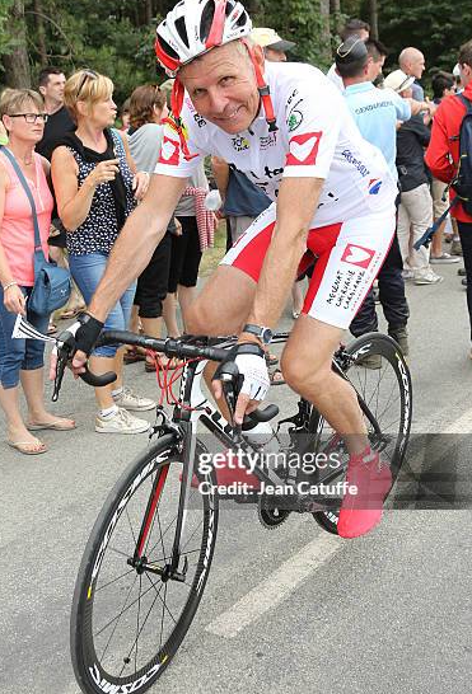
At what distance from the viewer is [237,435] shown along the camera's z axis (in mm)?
2946

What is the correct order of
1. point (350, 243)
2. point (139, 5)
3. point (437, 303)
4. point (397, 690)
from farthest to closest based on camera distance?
point (139, 5), point (437, 303), point (350, 243), point (397, 690)

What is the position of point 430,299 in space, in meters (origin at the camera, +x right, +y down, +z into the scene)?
(2.04, -0.50, 8.25)

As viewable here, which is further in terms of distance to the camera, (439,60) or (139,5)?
(439,60)

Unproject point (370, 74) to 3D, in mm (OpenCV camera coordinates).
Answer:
(1038, -2101, 6039)

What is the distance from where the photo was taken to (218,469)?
2882mm

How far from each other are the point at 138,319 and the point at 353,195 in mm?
3859

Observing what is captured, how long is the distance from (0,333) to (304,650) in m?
2.78

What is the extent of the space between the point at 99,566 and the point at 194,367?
29.8 inches

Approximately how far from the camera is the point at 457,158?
5772 millimetres

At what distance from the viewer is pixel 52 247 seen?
20.3 ft

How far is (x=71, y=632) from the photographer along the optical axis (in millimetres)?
2364

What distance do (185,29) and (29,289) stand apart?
2656 mm

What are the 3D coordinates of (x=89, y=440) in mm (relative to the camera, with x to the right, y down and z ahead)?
(-934, 597, 5030)

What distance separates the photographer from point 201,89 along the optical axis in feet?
8.68

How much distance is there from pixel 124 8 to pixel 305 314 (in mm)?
24304

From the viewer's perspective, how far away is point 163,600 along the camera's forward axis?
112 inches

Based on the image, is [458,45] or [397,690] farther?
[458,45]

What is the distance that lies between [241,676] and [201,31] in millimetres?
2177

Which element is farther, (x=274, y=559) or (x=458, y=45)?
(x=458, y=45)

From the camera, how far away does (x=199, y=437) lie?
277cm

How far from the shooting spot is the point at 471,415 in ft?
16.7

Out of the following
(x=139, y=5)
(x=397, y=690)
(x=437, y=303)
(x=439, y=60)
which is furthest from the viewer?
(x=439, y=60)
